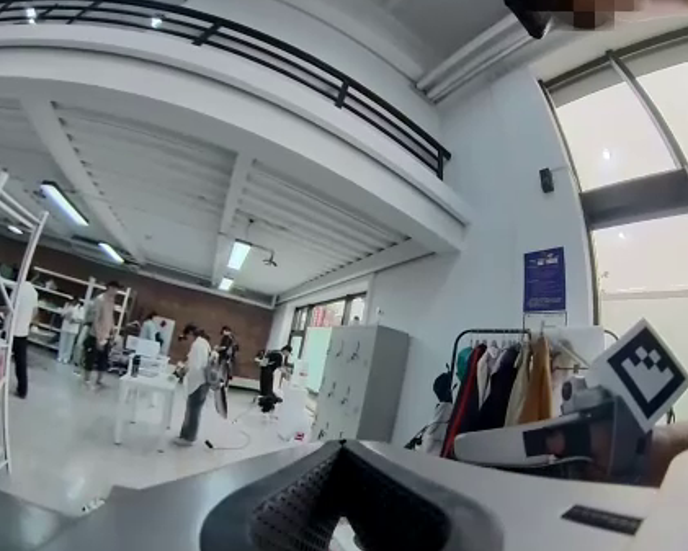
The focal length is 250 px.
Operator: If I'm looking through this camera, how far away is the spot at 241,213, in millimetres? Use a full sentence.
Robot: In this image, the depth of the spot at 241,213 is roughly 2846 millimetres.
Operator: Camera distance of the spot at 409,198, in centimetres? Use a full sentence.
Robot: Seen from the camera, the spot at 409,198 lies at a depth of 195.8 centimetres.
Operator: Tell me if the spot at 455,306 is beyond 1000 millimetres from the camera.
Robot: Yep.
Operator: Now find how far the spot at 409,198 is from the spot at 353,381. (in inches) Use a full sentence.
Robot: A straight line from the spot at 353,381 to the spot at 409,198 would be 65.9 inches long.
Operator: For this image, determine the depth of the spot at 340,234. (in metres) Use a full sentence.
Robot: The z-distance from the camera to the spot at 340,234 is 3.029 metres.
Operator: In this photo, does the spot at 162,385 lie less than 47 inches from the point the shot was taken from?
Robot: Nope.
